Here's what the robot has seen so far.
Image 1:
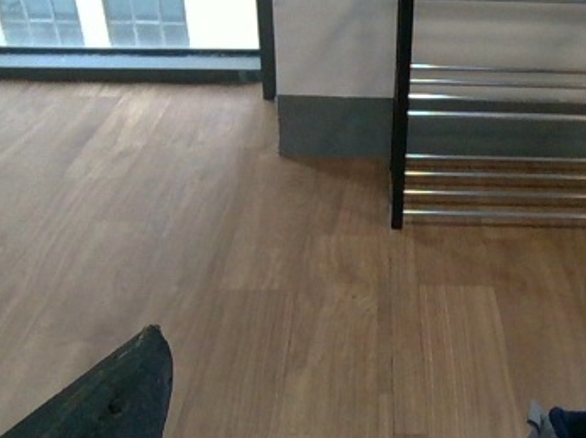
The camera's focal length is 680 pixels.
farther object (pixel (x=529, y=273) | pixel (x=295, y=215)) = pixel (x=295, y=215)
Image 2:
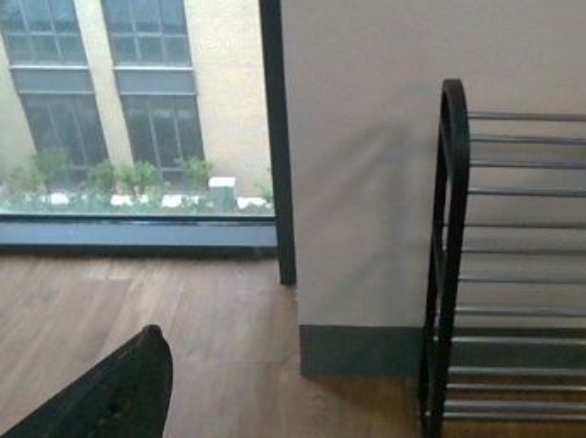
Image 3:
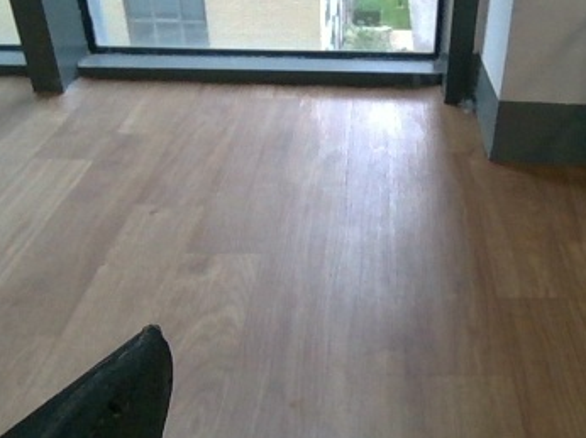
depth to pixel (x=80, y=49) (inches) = 64.6
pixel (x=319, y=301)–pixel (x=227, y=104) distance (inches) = 27.9
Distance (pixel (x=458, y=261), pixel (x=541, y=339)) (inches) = 7.1
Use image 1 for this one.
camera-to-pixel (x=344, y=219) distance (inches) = 40.6
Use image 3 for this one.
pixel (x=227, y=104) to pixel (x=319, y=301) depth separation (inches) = 23.2
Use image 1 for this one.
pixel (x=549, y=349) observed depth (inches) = 30.2
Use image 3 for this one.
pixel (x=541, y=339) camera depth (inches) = 31.1
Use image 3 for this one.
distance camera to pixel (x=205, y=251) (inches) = 39.2
